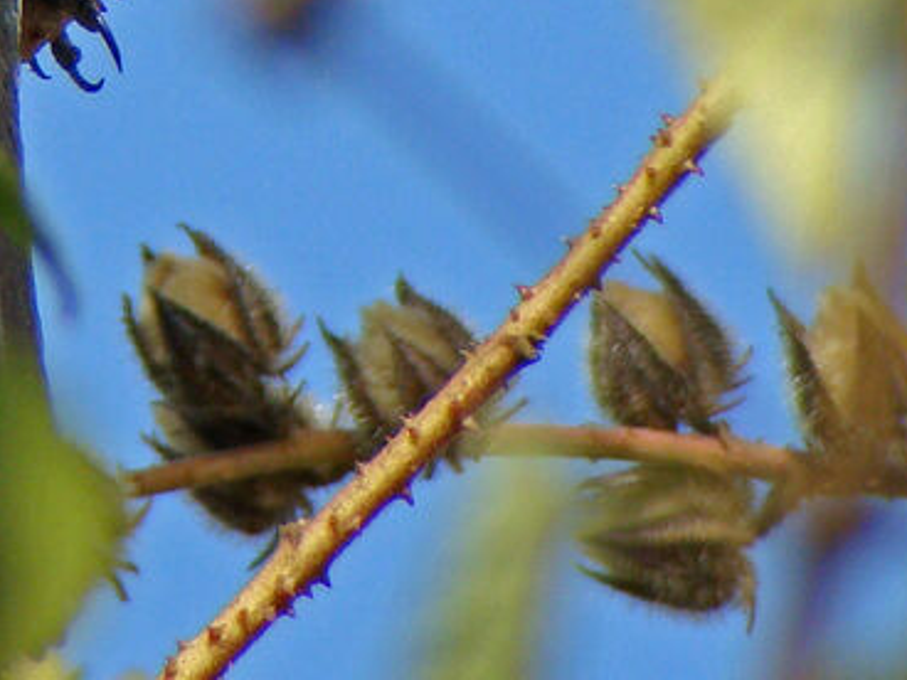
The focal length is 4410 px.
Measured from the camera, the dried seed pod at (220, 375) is 523 mm away.
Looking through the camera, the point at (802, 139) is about 344 mm away.
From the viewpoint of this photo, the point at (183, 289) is 533 mm away.
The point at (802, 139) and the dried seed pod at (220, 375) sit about 188 mm from each other.
